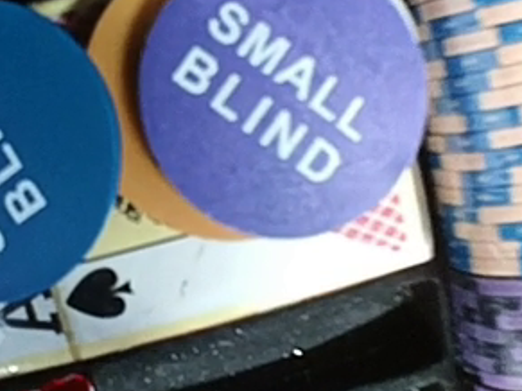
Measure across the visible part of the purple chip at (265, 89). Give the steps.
True size ≈ 4.7 cm
Opposite edges: (139, 89), (426, 89)
Size in the image = 426 − 139 = 287 px
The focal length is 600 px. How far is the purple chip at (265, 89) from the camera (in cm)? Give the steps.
Distance from the camera = focal length × true size ÷ size in the image = 600 × 4.7 ÷ 287 = 9.8 cm
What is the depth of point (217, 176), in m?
0.09
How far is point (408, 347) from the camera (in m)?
0.13
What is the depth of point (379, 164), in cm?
9.4
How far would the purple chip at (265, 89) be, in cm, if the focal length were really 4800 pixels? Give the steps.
Distance from the camera = focal length × true size ÷ size in the image = 4800 × 4.7 ÷ 287 = 78.6 cm
